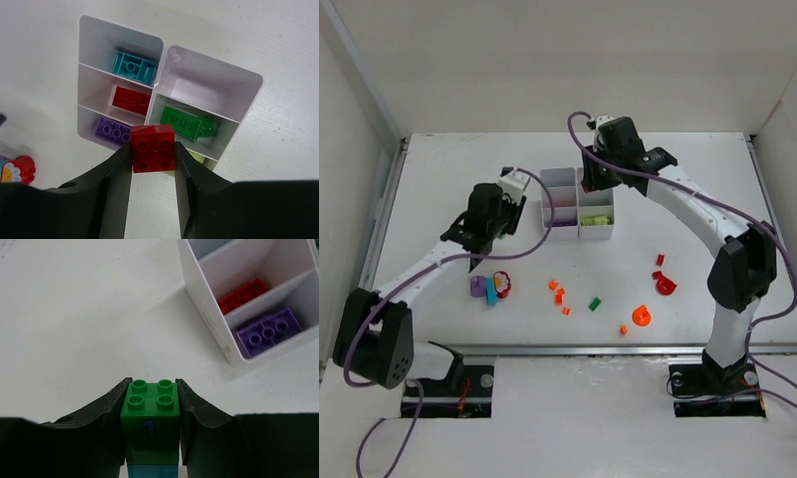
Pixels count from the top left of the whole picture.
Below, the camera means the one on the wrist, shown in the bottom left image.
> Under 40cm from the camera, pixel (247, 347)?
Yes
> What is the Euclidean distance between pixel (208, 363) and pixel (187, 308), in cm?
8.7cm
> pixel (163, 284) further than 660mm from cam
No
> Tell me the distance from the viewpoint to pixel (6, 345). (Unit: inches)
13.2in
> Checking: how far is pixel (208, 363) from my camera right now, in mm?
268mm
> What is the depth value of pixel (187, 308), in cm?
28.4cm
